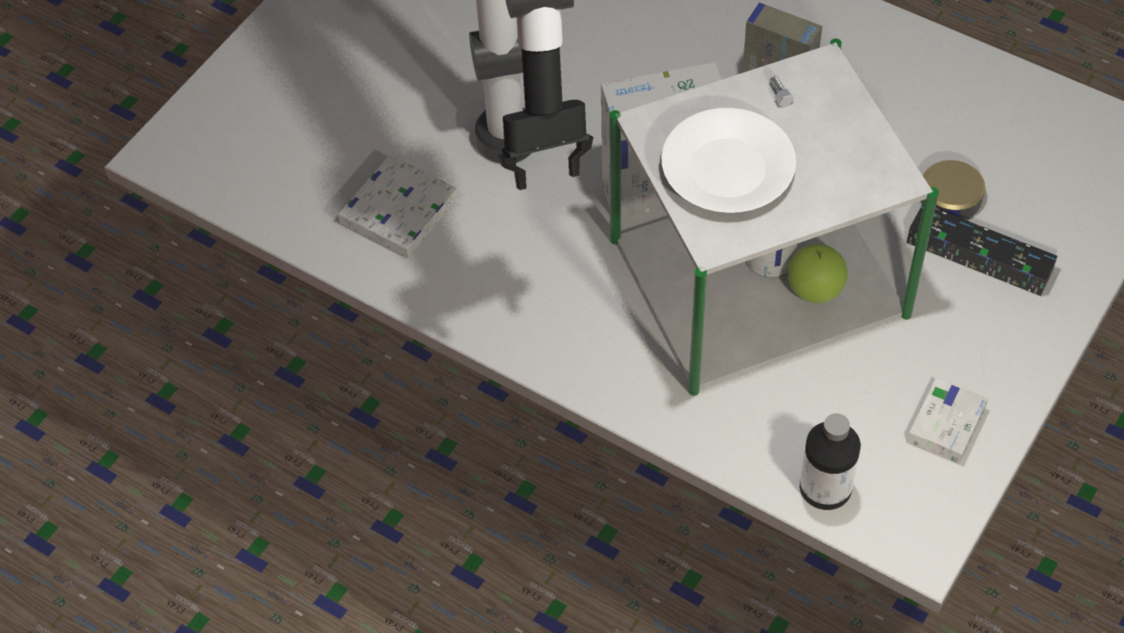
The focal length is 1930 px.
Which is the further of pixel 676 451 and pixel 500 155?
pixel 676 451

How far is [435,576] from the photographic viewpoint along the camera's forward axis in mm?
3096

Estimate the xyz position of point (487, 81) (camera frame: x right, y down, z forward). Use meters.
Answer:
(-0.099, -0.313, 2.568)

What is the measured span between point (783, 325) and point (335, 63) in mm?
776

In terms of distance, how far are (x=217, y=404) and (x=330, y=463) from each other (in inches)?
9.20

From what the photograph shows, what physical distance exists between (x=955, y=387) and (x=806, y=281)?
0.757 ft

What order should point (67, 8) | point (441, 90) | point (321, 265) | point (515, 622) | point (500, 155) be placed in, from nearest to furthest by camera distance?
point (500, 155) → point (321, 265) → point (441, 90) → point (515, 622) → point (67, 8)

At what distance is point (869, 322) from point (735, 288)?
181 millimetres

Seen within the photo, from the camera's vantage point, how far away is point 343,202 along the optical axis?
8.672 feet

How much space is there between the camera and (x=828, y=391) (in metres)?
2.45

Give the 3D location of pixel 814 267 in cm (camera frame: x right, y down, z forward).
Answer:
(32.3, -6.2, 246.5)

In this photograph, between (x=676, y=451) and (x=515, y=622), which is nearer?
(x=676, y=451)

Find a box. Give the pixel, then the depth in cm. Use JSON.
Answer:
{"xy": [946, 420], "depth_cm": 239.5}

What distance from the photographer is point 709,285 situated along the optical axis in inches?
99.90

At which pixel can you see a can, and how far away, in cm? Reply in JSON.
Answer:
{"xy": [956, 187], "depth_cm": 258.7}

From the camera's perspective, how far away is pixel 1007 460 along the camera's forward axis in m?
2.39

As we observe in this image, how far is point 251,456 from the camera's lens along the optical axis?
3.23 m

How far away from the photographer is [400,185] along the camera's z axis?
2.63 meters

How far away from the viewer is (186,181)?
105.15 inches
